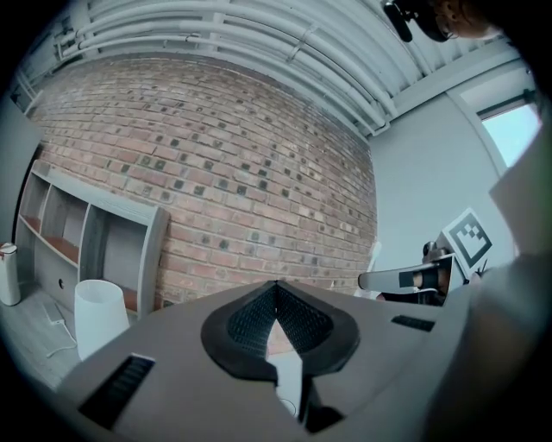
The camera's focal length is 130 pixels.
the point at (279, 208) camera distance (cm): 60
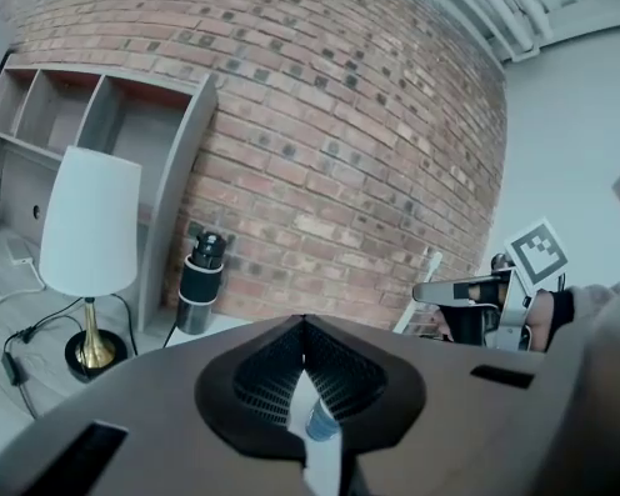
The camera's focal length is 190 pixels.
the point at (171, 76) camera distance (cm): 31
